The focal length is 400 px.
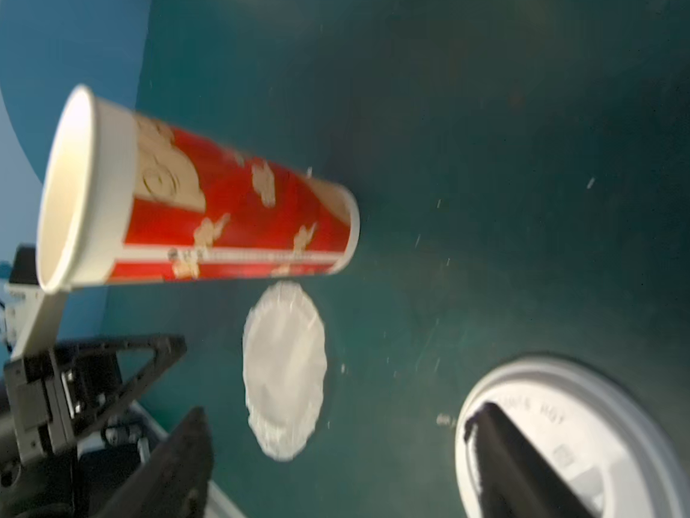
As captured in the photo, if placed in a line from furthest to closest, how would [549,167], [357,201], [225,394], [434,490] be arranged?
[225,394]
[357,201]
[434,490]
[549,167]

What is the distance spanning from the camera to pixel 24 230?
0.642 m

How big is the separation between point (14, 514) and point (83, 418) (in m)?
0.158

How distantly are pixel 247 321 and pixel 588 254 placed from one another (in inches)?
10.63

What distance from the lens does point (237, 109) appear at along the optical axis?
1.364 ft

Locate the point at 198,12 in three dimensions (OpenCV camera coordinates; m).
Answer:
(-0.201, -0.314, 0.515)

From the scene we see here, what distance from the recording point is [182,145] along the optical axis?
191 mm

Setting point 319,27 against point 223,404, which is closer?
point 319,27

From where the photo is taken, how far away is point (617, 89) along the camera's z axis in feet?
0.589

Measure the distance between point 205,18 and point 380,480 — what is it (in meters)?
0.523

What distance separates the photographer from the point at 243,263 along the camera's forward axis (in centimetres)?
22.5

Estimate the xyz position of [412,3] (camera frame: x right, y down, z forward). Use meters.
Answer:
(0.046, -0.163, 0.262)

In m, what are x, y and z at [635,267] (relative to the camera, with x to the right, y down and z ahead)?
(0.121, 0.002, 0.174)

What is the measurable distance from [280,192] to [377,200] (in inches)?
2.82

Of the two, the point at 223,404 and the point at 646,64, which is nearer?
the point at 646,64

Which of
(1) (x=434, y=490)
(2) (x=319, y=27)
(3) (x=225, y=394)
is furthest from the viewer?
(3) (x=225, y=394)

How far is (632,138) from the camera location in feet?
0.576

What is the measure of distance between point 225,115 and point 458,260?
1.044 feet

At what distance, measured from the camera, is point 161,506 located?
0.076 metres

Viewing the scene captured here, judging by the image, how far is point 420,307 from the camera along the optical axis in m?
0.244

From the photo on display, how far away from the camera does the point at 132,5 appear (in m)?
0.690

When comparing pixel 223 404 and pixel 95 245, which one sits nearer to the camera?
pixel 95 245

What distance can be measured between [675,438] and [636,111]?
123mm
